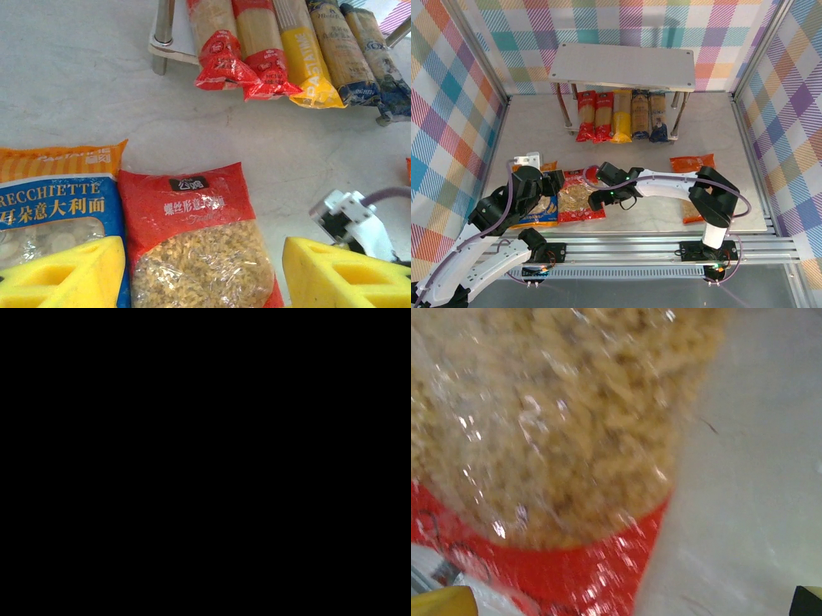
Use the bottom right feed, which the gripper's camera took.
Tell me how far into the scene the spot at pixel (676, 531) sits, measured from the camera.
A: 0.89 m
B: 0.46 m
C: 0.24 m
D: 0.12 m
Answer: D: 0.12 m
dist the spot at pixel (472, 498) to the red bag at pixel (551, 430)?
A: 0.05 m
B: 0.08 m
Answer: A: 0.05 m
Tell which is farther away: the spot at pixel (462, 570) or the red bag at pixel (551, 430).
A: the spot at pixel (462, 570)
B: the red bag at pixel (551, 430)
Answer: A: the spot at pixel (462, 570)
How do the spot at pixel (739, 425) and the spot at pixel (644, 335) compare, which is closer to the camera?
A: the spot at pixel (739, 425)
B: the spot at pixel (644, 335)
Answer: B: the spot at pixel (644, 335)
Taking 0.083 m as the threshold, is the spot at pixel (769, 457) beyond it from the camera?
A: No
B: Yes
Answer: B: Yes
